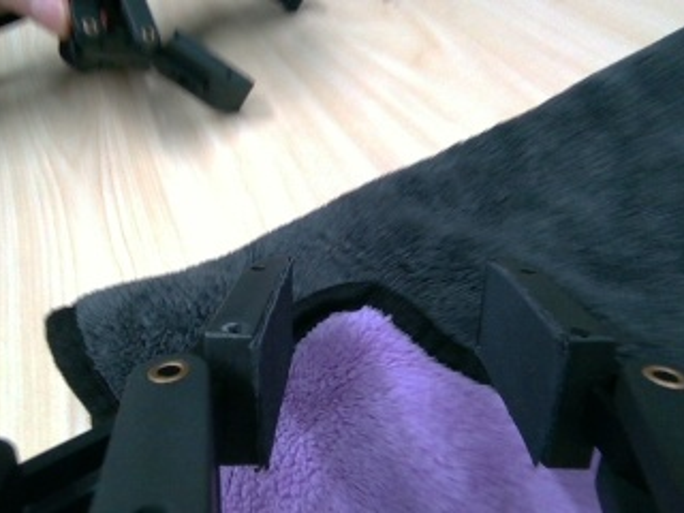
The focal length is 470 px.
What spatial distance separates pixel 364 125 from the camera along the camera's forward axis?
205 mm

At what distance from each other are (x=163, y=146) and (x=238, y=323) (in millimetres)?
181

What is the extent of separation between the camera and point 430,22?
24.2 centimetres

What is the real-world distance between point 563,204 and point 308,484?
0.11 m

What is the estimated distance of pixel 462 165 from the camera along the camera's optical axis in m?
0.15

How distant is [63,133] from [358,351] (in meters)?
0.23

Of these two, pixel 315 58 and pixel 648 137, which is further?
pixel 315 58

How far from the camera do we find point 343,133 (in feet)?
0.67

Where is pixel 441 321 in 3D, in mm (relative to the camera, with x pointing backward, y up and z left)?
(-115, -16, -24)

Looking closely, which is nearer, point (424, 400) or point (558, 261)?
point (424, 400)

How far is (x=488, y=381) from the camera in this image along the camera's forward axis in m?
0.10

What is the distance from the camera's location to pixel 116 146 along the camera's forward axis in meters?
0.23

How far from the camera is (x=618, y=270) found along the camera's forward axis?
130 mm

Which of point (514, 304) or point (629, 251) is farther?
point (629, 251)

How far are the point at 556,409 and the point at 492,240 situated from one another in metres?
0.07

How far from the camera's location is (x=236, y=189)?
198 millimetres

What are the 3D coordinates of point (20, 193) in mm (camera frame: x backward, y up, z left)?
(-226, 31, 158)

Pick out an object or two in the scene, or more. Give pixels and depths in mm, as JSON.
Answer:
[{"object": "dark cloth", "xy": [573, 193], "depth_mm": 145}]
